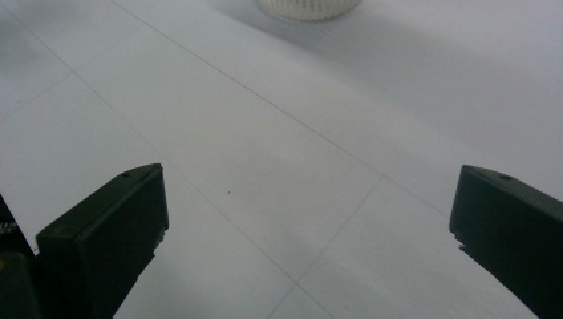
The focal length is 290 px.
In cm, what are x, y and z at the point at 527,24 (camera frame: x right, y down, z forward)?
(21.9, -11.9, 25.5)

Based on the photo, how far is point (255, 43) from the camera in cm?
28.5

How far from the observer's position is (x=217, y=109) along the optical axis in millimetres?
247

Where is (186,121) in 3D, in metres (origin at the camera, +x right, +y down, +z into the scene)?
(-0.080, -0.032, 0.245)

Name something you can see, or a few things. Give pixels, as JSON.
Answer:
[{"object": "basket", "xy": [308, 7]}]

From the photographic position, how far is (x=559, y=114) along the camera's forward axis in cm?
20.6

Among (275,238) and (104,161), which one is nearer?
(275,238)

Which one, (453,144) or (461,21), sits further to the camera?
(461,21)

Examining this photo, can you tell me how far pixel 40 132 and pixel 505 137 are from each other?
1.250 ft

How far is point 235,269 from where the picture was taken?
18.1 cm

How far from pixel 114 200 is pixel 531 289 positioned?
100 millimetres

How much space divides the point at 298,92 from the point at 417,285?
16.5 centimetres

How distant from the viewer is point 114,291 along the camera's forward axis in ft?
0.214

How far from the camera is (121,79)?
28.2 centimetres

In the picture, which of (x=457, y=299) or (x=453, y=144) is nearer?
(x=457, y=299)

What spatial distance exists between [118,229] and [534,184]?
0.765 feet

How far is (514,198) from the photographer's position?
7.0 cm

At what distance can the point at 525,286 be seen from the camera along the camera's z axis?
6.9 centimetres
